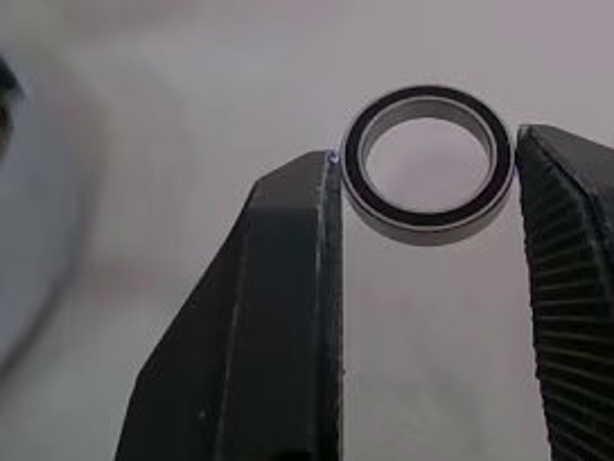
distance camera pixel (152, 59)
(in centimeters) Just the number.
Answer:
17.5
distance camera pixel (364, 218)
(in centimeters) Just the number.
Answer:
10.3
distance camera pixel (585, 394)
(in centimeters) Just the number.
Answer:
7.4
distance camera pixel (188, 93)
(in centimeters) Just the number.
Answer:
16.9
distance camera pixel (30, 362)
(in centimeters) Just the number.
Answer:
14.6
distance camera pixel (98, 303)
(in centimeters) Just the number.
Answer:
14.8
